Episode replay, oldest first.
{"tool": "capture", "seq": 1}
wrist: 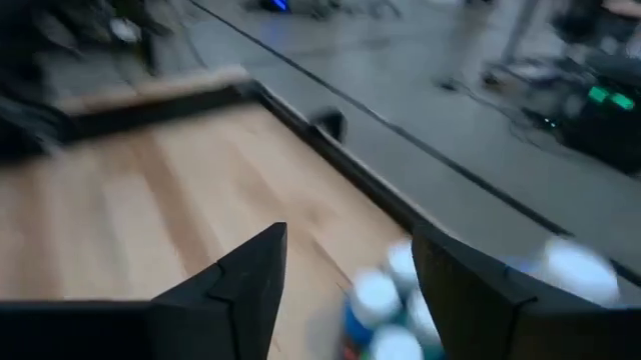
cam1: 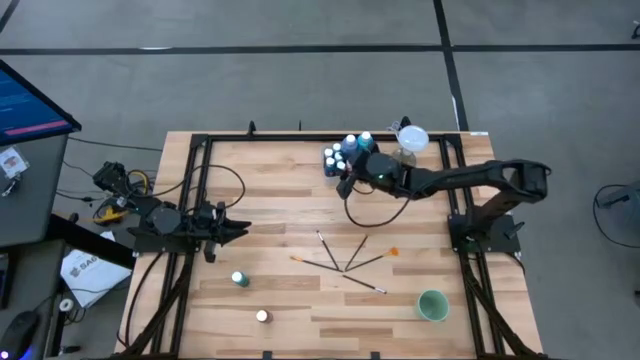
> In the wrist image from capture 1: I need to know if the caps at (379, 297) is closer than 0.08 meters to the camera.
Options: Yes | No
No
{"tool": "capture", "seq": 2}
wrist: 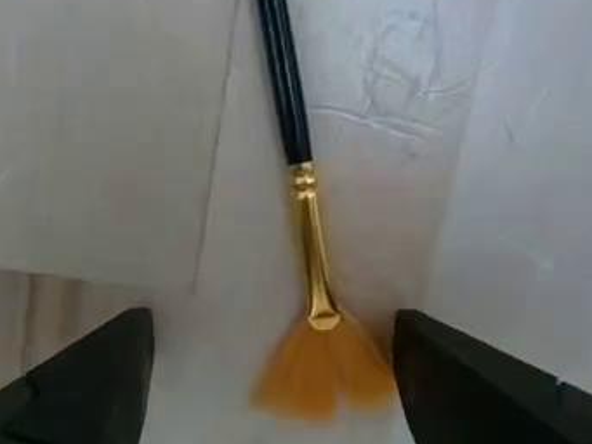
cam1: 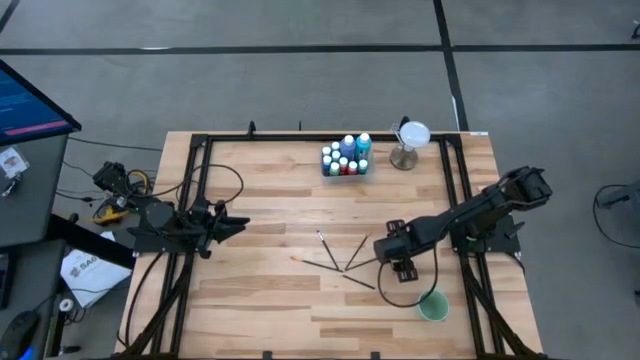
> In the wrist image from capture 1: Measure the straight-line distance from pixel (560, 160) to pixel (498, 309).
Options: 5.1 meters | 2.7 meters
2.7 meters
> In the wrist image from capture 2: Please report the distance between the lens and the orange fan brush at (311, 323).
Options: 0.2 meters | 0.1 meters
0.1 meters
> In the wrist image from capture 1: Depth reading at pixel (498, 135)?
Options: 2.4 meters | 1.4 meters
2.4 meters
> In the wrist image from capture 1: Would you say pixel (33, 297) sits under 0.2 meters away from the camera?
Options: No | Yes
No
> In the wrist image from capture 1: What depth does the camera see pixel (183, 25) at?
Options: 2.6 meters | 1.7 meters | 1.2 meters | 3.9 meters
3.9 meters
